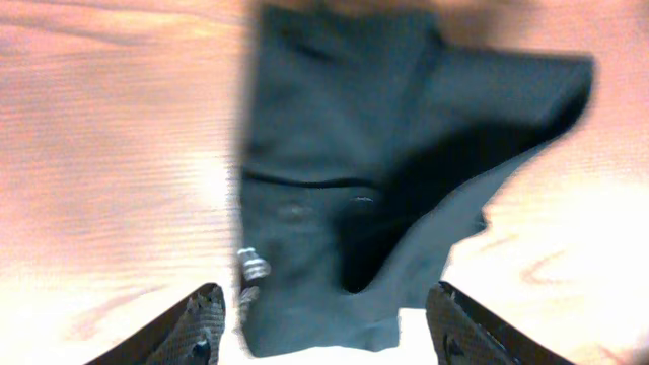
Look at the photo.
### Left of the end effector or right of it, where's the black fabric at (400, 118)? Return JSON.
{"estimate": "right"}

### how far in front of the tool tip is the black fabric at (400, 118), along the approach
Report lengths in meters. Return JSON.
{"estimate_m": 0.163}

